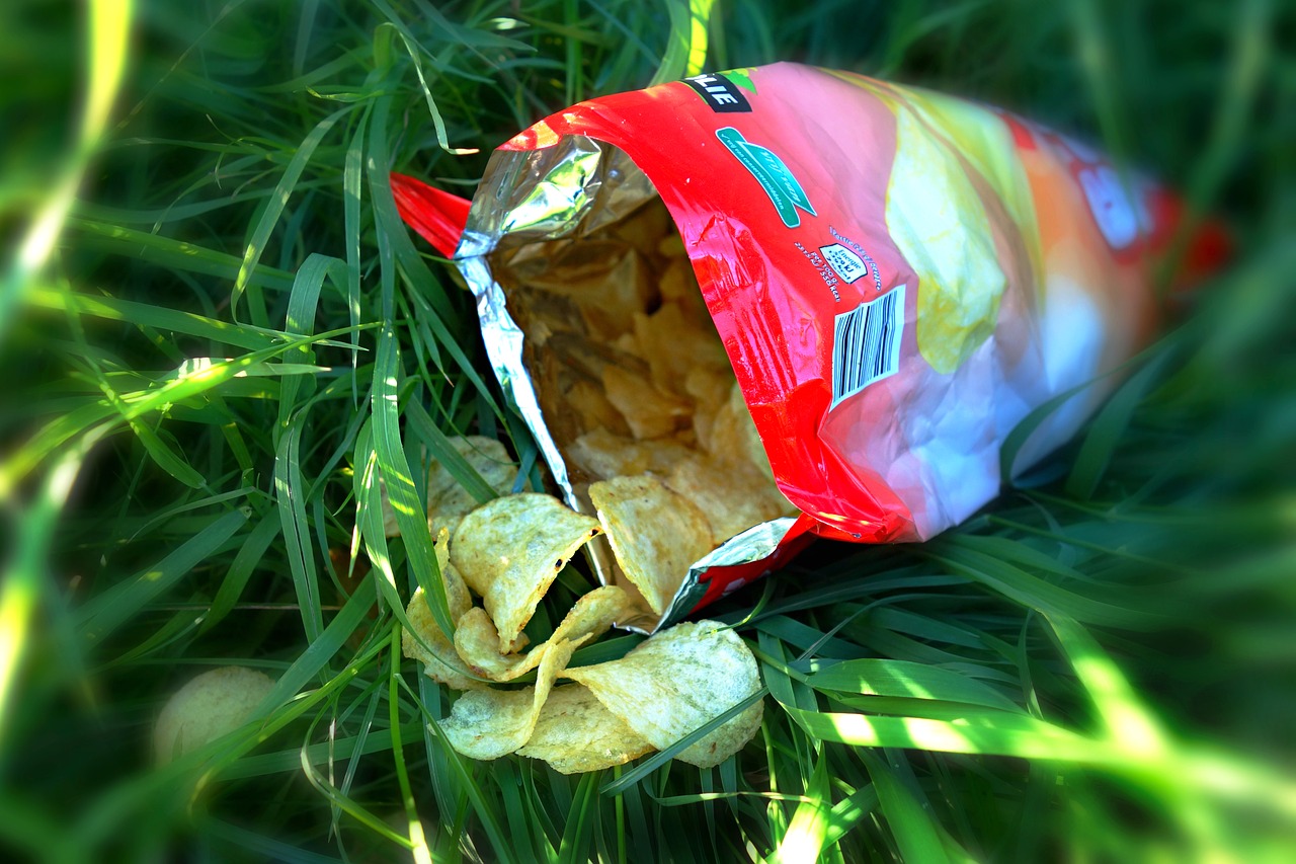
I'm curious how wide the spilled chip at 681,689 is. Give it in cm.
Roughly 3.7 cm.
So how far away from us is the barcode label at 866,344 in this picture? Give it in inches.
I'd estimate 10.3 in.
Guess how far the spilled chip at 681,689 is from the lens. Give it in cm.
It's about 26.2 cm away.
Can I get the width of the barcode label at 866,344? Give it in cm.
Somewhere near 2.0 cm.
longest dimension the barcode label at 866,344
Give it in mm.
I'd say 38 mm.
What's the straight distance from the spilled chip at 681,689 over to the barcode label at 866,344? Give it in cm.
Estimated: 10.6 cm.
